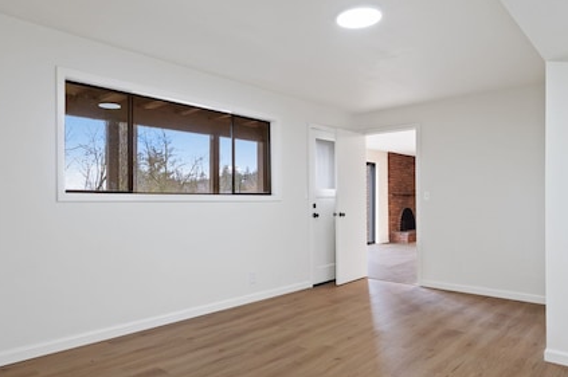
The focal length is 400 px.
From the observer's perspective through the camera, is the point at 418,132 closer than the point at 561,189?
No

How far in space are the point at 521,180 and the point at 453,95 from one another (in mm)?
1268

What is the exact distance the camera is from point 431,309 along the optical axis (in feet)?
14.0

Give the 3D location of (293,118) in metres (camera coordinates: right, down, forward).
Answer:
(0.09, -0.85, 5.06)

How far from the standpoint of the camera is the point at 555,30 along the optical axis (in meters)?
2.57

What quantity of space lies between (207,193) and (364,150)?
300 cm

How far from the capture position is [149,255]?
342 cm

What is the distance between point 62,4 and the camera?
8.44ft

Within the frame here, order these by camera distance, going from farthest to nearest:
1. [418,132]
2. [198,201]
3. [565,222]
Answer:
[418,132], [198,201], [565,222]

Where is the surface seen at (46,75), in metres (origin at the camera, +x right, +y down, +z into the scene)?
(-1.77, -0.83, 2.86)

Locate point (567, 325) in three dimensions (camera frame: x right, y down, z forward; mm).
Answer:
(1901, 941, 2892)

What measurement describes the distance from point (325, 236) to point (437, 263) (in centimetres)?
145

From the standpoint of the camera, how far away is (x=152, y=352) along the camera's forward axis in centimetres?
284

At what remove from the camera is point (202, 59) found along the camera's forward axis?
12.0 feet

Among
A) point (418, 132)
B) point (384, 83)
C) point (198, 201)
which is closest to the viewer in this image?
point (198, 201)

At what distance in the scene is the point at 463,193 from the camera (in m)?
5.24

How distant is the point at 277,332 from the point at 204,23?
8.29ft

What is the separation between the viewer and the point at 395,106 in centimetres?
578

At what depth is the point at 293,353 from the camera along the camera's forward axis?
2.91 metres

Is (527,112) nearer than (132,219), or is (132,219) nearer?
(132,219)

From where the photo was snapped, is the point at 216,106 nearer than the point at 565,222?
No

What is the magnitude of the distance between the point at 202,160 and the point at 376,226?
303 inches

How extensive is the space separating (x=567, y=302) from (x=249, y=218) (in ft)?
9.10
